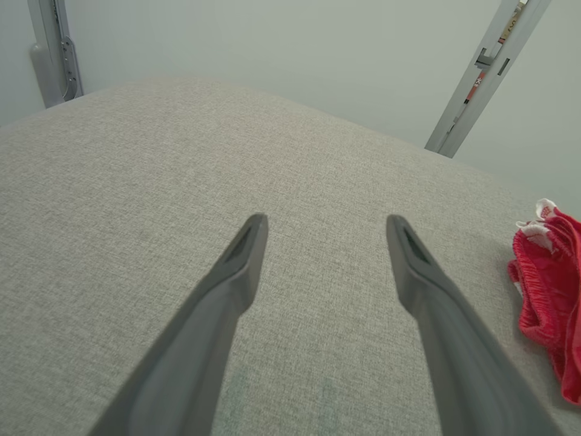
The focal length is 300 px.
1. Tell me the distance from the viewpoint to pixel x=74, y=75.
A) 126 centimeters
B) 51 centimeters
C) 80 centimeters
D) 33 centimeters
C
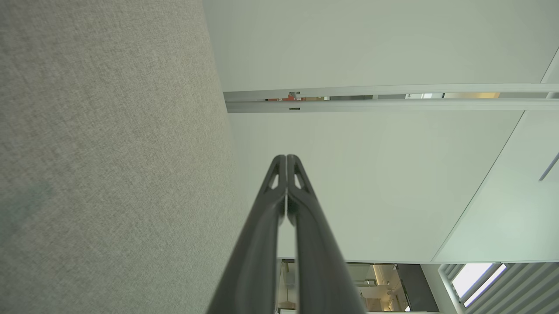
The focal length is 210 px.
2. Tell me the distance from the viewpoint to pixel x=369, y=54.
A) 61 centimeters
B) 31 centimeters
A
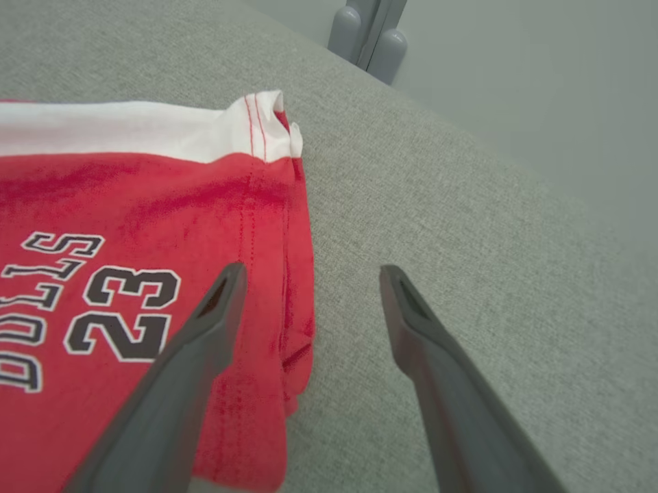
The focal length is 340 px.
3. Tell me the distance from the viewpoint to pixel x=27, y=135.
A) 8 centimeters
B) 12 centimeters
B
